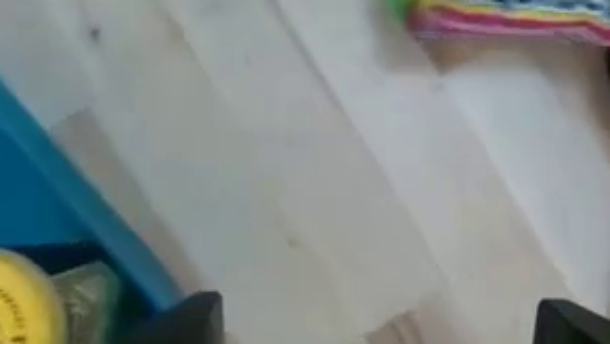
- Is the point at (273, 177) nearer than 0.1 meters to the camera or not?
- no
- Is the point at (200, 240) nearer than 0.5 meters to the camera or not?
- yes
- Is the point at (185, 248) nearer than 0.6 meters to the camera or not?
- yes
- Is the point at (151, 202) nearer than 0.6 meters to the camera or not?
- yes
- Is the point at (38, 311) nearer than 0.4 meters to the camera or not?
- yes
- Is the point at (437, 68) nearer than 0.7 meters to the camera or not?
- yes
